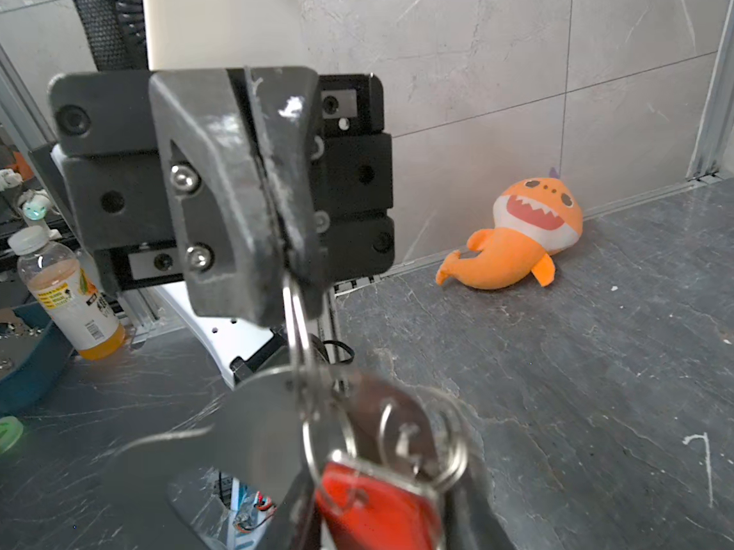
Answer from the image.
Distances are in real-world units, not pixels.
The estimated distance from the point at (284, 475) to the point at (319, 94) is 4.2 inches.
The range from the camera to the point at (554, 223) is 23.1 inches.
Of the point at (272, 524) and the point at (574, 517), the one with the larger depth is the point at (574, 517).
The point at (319, 94) is at a depth of 4.7 inches.
Of the point at (719, 170) and the point at (284, 475), the one in front from the camera's view is the point at (284, 475).
The distance from the camera to the point at (713, 57) is 26.2 inches.
The vector from the point at (713, 57) to the point at (574, 517) has a length of 28.2 inches.
